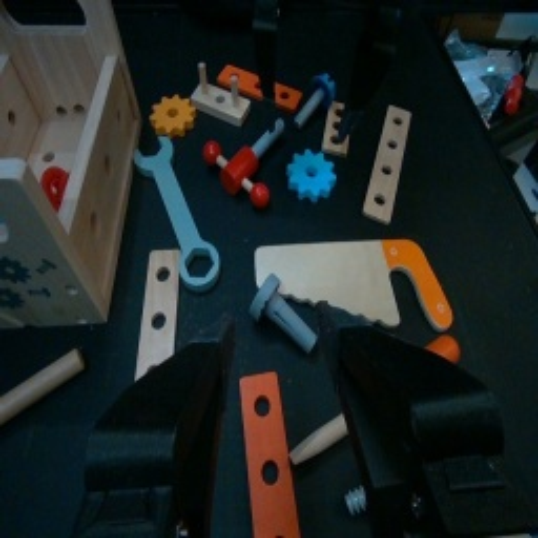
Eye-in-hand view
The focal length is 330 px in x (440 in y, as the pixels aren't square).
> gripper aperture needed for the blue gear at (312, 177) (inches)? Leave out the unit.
2.0
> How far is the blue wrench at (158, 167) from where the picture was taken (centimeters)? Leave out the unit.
36.0
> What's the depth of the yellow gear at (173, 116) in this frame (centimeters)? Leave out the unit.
40.3
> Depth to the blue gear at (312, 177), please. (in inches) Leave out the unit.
14.5
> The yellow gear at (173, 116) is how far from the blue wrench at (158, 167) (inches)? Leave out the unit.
2.8
